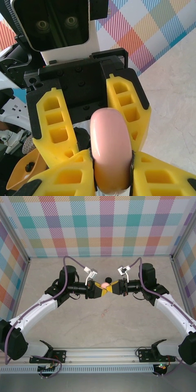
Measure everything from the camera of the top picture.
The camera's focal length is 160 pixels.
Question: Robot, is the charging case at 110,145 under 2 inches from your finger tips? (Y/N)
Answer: Y

